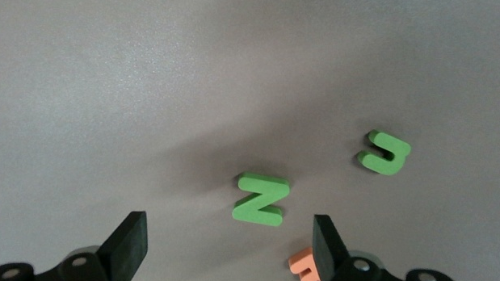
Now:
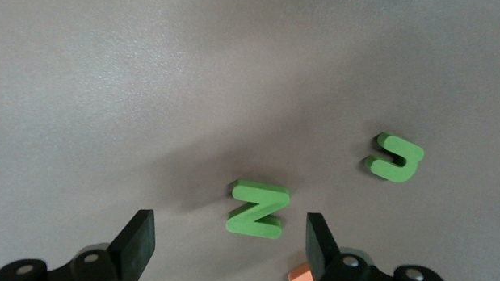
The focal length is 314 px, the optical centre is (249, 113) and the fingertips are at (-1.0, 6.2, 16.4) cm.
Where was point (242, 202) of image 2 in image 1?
[247, 192]
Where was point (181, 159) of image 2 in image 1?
[192, 154]
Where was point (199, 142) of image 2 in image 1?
[208, 138]
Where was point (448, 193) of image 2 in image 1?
[434, 185]
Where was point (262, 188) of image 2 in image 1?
[265, 180]
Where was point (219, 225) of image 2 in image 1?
[225, 213]
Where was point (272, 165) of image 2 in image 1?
[274, 159]
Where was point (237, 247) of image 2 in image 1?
[241, 234]
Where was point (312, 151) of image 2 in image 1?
[309, 146]
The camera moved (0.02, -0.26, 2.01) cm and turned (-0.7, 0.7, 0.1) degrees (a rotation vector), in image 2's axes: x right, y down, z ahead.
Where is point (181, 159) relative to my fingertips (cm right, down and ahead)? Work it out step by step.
Match in image 1: (192, 154)
Lens distortion: small, but the parallax is too slight for a reliable depth
Estimated depth ≈ 17.3 cm
Right of the camera = (x − centre x) × depth ÷ focal length = (181 − 249) × 17.3 ÷ 314 = -3.7 cm
Down from the camera = (y − centre y) × depth ÷ focal length = (159 − 113) × 17.3 ÷ 314 = 2.5 cm
From the fingertips = (right, down, depth) − fingertips = (-3.7, 2.5, 17.3) − (-1.0, 6.2, 16.4) = (-2.7, -3.7, 0.9) cm
Would the fingertips close on that exact spot? no
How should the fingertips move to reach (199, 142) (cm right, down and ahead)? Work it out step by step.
Match in image 1: (208, 138)
Lens distortion: small
With the camera's turn undone = (208, 138) rotated by (0.7, -0.7, -0.1) degrees = (204, 134)
Disparity in y = 134 − 142 = -8 px, too small to triangulate
Estimated depth ≈ 17.1 cm
Right of the camera = (x − centre x) × depth ÷ focal length = (199 − 249) × 17.1 ÷ 314 = -2.7 cm
Down from the camera = (y − centre y) × depth ÷ focal length = (142 − 113) × 17.1 ÷ 314 = 1.6 cm
From the fingertips = (right, down, depth) − fingertips = (-2.7, 1.6, 17.1) − (-1.0, 6.2, 16.4) = (-1.7, -4.6, 0.7) cm
Would the fingertips close on that exact spot? no
